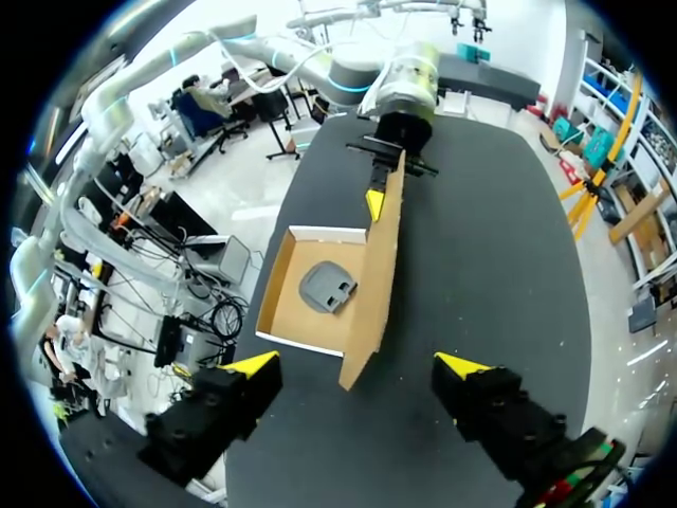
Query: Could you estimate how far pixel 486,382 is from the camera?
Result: 2.5 inches
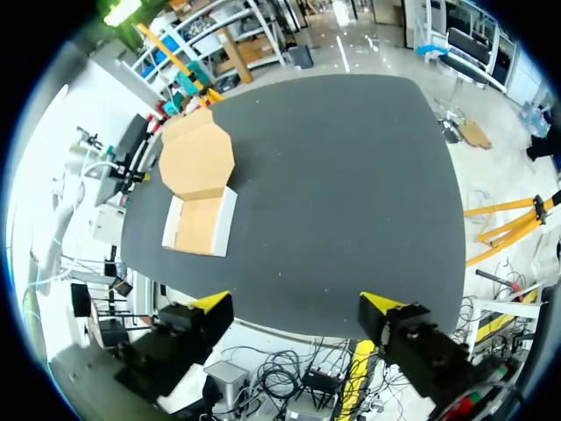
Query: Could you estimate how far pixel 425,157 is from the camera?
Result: 11.4 inches
